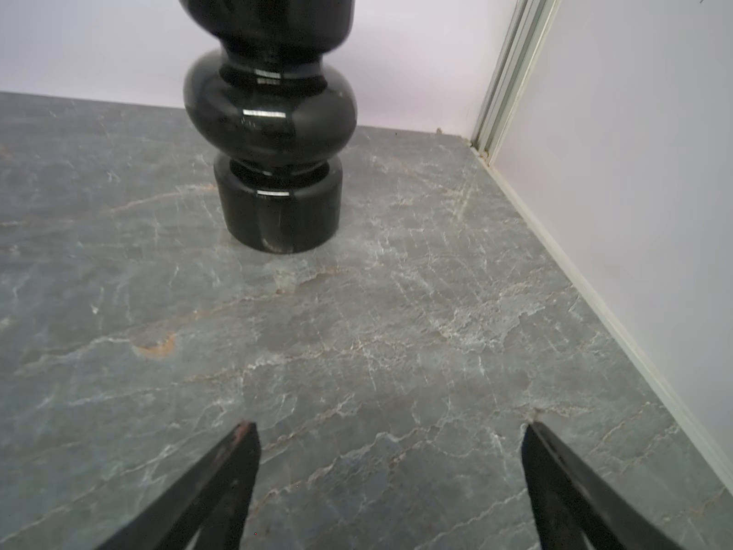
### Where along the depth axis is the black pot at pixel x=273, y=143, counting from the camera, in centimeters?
17.8 cm

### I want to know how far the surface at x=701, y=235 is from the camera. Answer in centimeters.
21.4 cm

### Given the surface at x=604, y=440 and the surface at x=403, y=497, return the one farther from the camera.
The surface at x=604, y=440

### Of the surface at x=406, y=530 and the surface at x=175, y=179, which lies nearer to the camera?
The surface at x=406, y=530

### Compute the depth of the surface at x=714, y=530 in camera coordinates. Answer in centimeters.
15.0 cm

